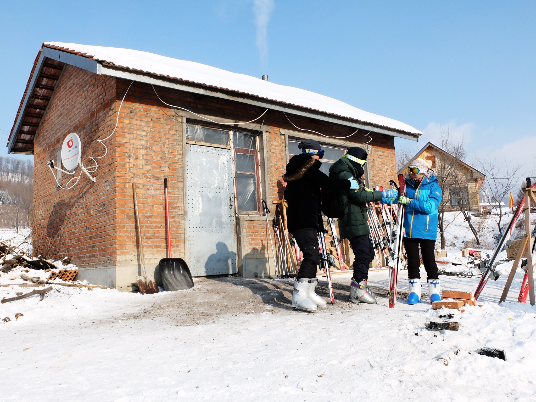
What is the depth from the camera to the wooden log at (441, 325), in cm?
322.9
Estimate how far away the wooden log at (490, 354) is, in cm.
273.4
